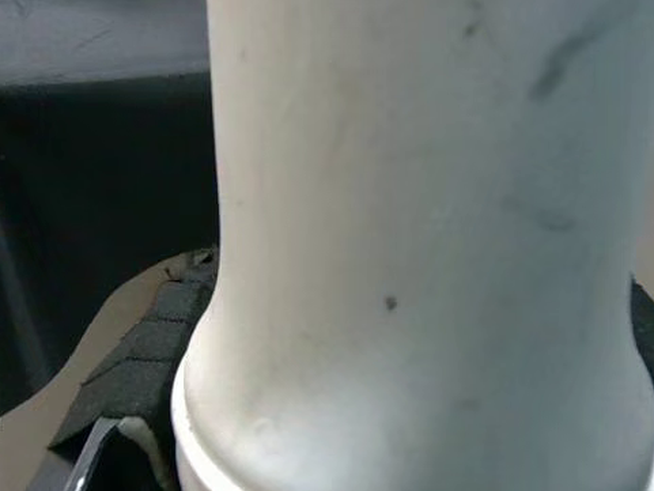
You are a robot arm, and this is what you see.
**Question:** Does the gap between the lens and pixel <151, 472> exceed 3 centimeters?
[1] Yes [2] No
**Answer:** 1

**Question:** Does the gap between the lens and pixel <343, 191> exceed 7.7 centimeters?
[1] No [2] Yes
**Answer:** 1

**Question:** Does the gap between the lens and pixel <25, 15> exceed 20 centimeters?
[1] Yes [2] No
**Answer:** 1

